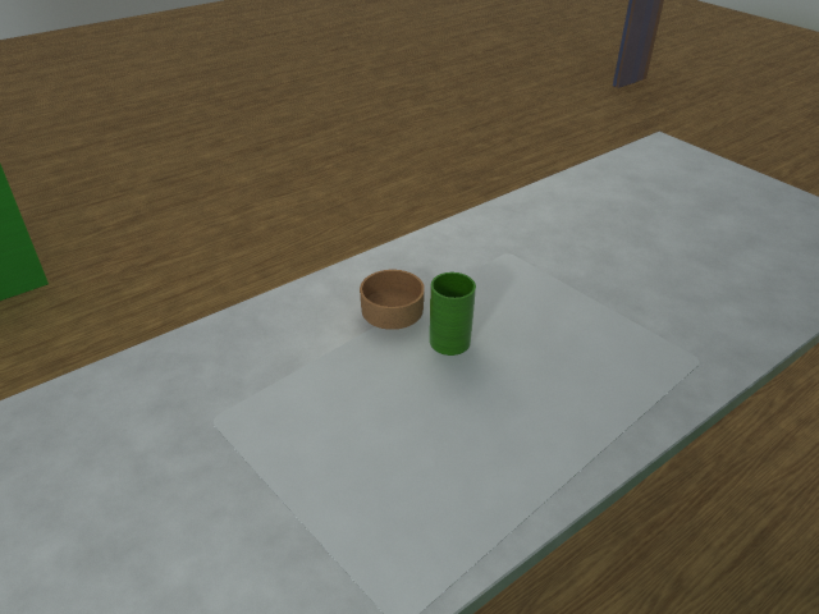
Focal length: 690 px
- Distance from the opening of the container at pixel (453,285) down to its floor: 9.1 centimetres
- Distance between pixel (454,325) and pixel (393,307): 9.8 centimetres
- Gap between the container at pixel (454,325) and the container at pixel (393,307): 3.1 centimetres
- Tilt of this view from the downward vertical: 51°
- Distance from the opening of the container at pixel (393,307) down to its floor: 3.2 centimetres
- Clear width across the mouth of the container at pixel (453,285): 5.2 centimetres
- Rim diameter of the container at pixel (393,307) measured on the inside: 8.4 centimetres
